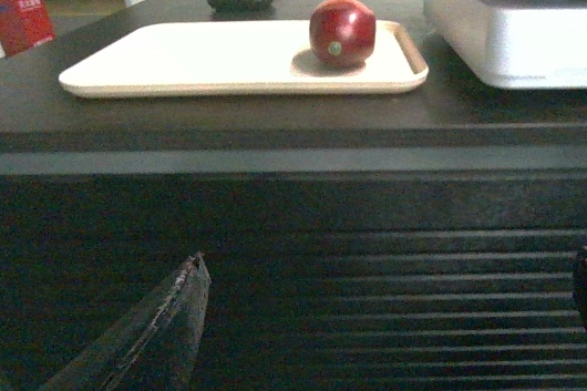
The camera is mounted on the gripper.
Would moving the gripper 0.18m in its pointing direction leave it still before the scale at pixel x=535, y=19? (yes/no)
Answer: yes
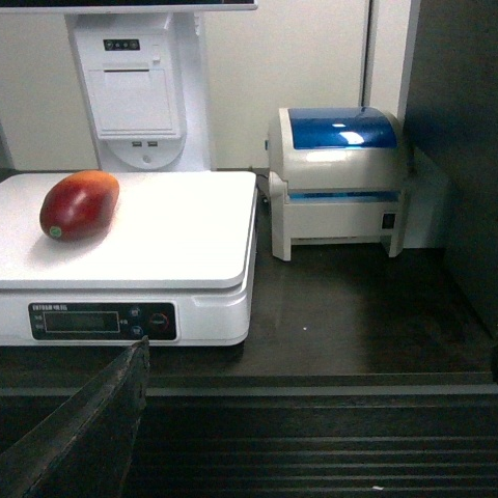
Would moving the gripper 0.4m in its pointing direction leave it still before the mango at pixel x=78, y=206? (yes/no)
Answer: no
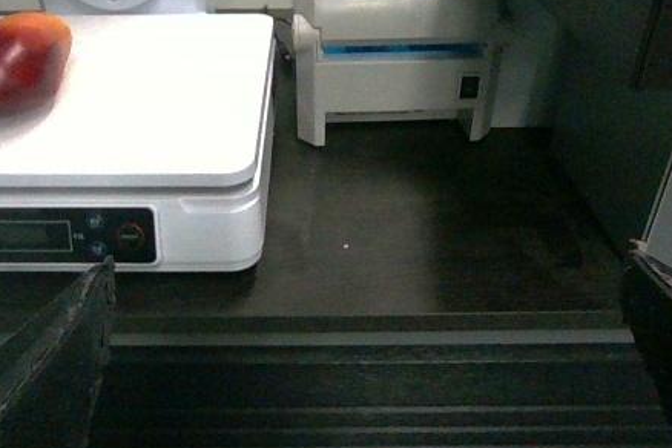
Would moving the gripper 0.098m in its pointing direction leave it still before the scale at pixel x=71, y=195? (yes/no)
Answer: yes
